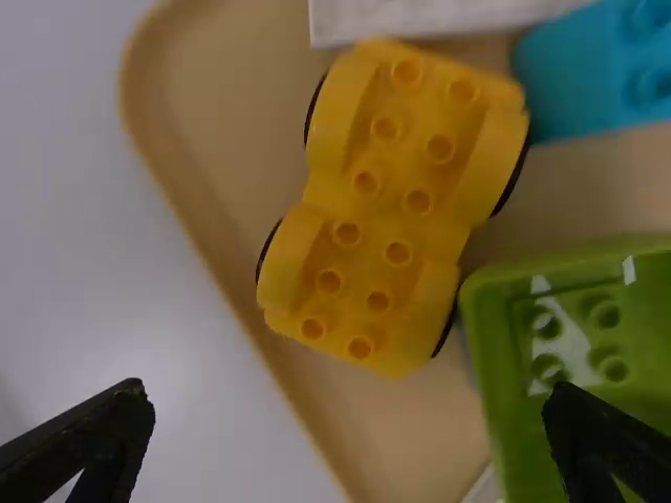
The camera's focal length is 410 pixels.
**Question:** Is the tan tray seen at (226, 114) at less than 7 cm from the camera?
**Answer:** no

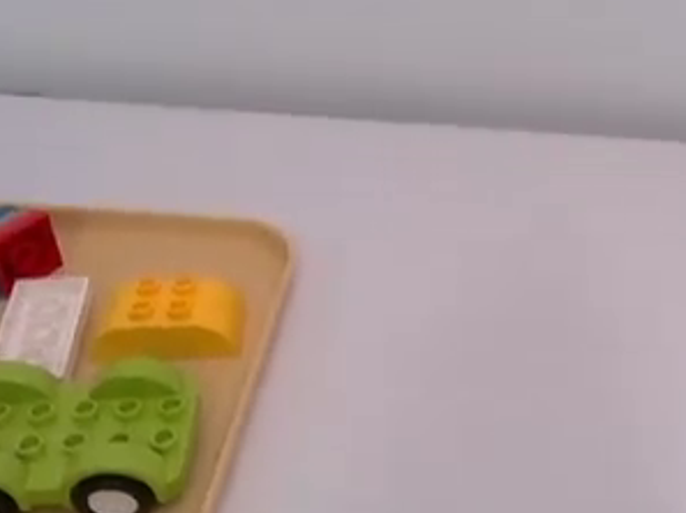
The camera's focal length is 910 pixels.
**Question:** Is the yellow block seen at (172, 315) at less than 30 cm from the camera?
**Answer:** no

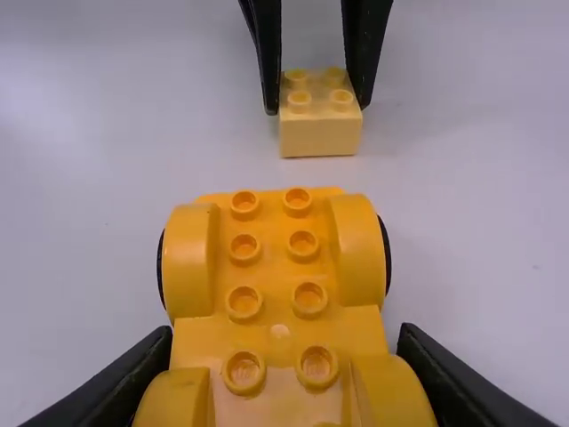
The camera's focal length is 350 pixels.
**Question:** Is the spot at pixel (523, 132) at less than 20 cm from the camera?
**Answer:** yes

